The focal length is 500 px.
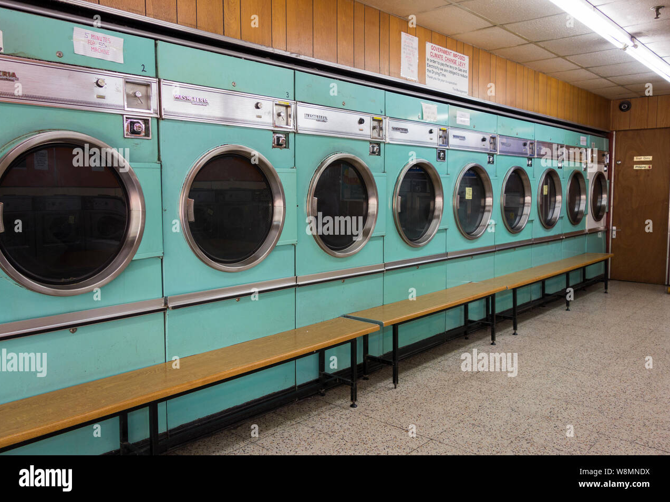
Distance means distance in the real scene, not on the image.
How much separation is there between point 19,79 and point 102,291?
3.75 ft

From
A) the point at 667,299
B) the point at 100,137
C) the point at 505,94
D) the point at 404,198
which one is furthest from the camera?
the point at 667,299

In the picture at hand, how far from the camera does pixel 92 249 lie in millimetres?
2830

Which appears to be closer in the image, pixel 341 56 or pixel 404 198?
pixel 341 56

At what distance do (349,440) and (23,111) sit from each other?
8.57 feet

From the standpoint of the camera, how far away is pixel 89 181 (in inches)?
109

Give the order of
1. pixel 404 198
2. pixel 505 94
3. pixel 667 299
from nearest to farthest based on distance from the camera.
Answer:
pixel 404 198
pixel 505 94
pixel 667 299

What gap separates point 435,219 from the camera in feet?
17.3

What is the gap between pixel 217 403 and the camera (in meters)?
3.40

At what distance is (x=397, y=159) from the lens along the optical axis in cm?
468

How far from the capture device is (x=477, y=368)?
4.65 metres

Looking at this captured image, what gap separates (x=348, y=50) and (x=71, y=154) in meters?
2.43

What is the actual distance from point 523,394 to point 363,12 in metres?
3.45

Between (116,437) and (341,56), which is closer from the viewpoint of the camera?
(116,437)

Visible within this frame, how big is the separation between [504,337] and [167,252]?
4.01 meters

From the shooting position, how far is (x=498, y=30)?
5.14m

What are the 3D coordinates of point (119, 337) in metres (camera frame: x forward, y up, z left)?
(2.88, -0.50, 1.24)

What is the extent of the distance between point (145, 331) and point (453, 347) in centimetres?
332

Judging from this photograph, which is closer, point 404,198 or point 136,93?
point 136,93

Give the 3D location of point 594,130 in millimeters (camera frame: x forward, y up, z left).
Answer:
(8702, 2089, -4497)

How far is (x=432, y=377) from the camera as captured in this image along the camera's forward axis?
4365 mm

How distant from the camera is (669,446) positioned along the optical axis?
3.17 meters
